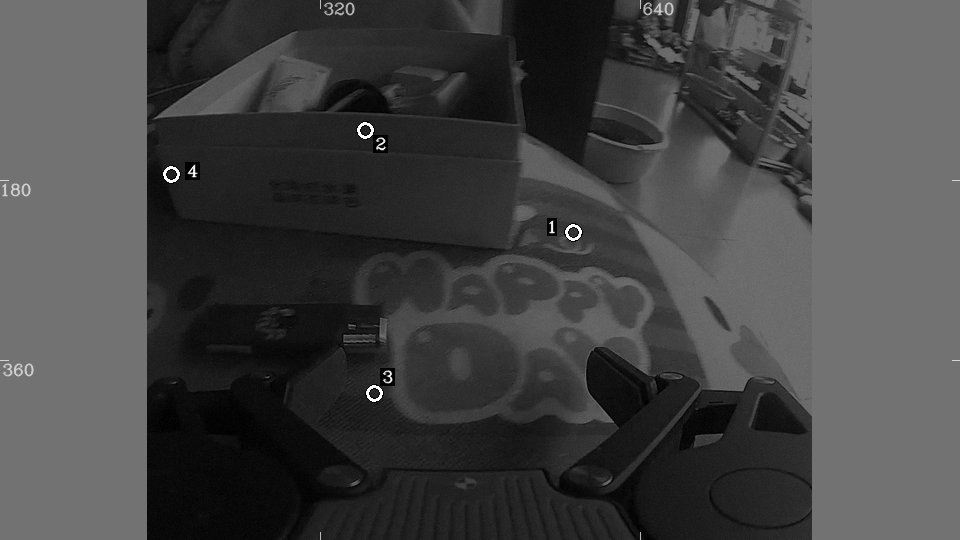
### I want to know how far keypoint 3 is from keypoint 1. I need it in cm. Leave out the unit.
14.6

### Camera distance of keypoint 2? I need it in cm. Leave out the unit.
17.4

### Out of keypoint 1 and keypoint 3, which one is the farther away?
keypoint 1

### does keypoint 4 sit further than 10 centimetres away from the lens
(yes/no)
Yes

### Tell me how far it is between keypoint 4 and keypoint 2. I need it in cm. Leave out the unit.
12.5

